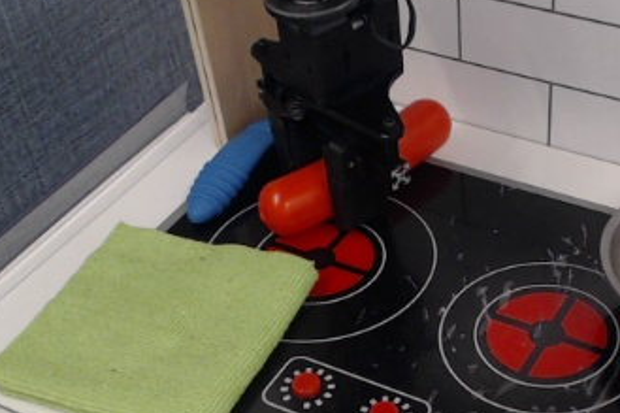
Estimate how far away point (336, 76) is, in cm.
49.0
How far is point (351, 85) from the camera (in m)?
0.499
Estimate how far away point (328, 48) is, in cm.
47.9
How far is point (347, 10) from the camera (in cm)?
46.9
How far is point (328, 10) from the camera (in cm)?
46.3
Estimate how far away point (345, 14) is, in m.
0.477
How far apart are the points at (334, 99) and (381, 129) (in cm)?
3.2
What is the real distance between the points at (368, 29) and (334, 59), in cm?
2.0
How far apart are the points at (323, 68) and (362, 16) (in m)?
0.028
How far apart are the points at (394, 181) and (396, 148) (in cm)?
1.5
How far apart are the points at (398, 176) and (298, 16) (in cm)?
7.8
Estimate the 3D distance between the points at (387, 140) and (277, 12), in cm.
6.8
